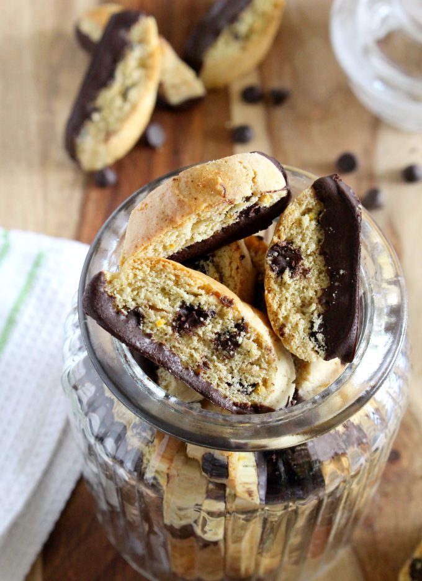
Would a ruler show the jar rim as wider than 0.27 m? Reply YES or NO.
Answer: NO
